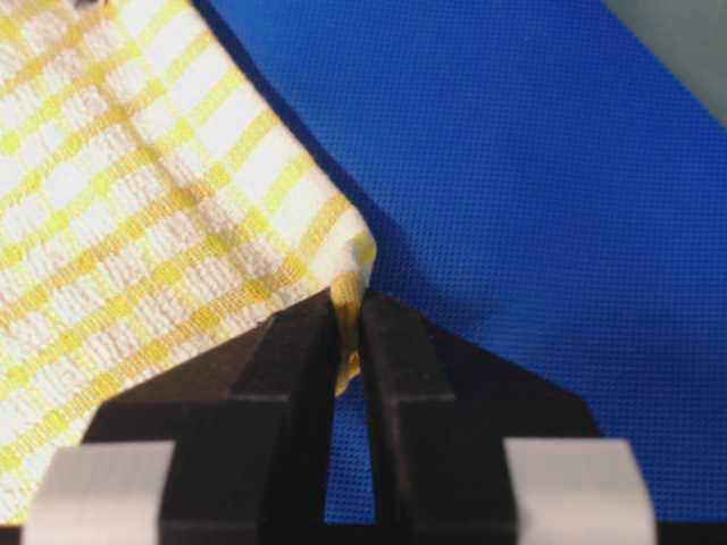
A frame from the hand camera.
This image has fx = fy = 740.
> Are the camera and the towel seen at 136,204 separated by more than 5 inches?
yes
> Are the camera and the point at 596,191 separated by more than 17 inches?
no
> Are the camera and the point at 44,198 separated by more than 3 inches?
yes
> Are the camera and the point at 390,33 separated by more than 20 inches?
no
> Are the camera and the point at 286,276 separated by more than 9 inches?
no
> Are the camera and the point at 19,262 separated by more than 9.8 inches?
no
